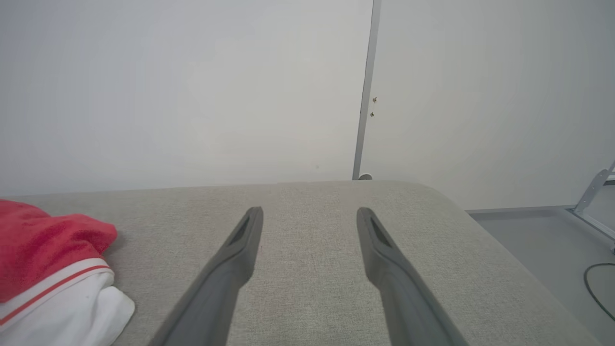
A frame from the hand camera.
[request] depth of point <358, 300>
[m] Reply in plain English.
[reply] That's 0.240 m.
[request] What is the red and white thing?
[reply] It is a piece of fabric that looks like a garment.
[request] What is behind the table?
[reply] a plain white wall or panel
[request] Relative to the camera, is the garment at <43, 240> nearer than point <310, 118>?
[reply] yes
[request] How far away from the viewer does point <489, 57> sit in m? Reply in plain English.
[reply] Estimated at 0.586 m.
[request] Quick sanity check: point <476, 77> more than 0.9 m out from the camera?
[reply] no
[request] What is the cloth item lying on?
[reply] the table
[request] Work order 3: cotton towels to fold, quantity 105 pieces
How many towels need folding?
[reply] The work order lists 105 pieces to fold.
